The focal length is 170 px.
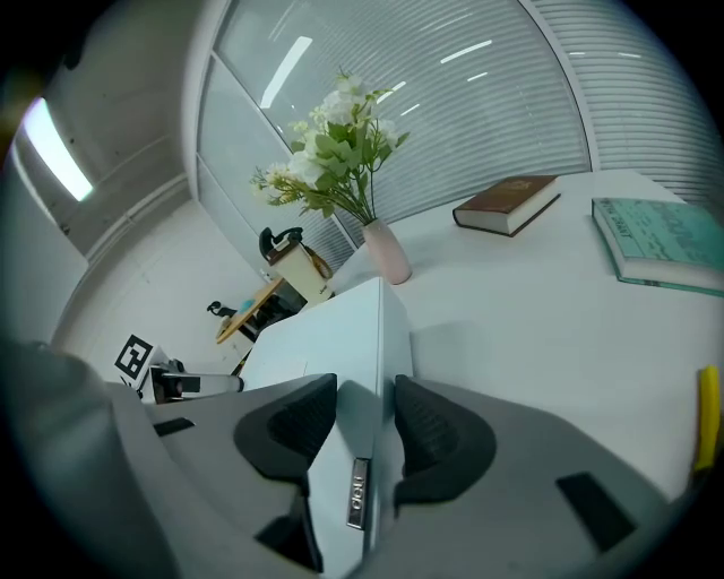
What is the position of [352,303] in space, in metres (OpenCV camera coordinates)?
(-0.010, 0.012, 0.149)

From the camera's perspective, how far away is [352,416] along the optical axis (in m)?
0.098

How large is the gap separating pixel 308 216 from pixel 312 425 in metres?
1.156

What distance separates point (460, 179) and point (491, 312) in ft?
1.890

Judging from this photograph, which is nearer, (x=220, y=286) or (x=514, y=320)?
(x=514, y=320)

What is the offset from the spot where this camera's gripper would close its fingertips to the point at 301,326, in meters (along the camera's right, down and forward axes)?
(-0.058, -0.015, 0.064)

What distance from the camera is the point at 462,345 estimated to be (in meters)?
0.169

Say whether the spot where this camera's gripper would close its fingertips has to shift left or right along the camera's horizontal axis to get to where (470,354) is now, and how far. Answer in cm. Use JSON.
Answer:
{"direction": "right", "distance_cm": 11.9}

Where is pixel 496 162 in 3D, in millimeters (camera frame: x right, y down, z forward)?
(436, -421, 400)

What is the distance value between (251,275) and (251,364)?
296.6cm

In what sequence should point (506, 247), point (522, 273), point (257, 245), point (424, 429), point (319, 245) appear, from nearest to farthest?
point (424, 429), point (522, 273), point (506, 247), point (319, 245), point (257, 245)

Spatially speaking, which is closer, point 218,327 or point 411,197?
point 411,197

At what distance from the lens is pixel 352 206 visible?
288mm

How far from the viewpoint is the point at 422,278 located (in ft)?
1.006

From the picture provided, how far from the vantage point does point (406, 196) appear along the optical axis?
66.3 cm

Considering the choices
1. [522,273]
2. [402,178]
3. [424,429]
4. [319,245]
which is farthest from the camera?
[319,245]

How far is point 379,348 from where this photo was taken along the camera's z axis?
115mm

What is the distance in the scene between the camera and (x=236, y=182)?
1150mm

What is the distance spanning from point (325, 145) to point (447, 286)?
25.3cm

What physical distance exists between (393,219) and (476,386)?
777 mm

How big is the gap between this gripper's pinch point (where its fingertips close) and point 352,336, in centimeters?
2.9

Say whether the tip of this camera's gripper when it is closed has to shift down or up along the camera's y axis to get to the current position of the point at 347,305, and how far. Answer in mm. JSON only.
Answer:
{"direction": "up", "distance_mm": 39}

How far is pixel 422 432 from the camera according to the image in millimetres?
69

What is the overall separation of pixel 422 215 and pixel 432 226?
6.81 inches

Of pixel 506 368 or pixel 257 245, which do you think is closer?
pixel 506 368

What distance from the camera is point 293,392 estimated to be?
0.253 ft

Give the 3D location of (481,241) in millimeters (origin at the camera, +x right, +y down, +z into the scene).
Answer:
(230, -94, 290)
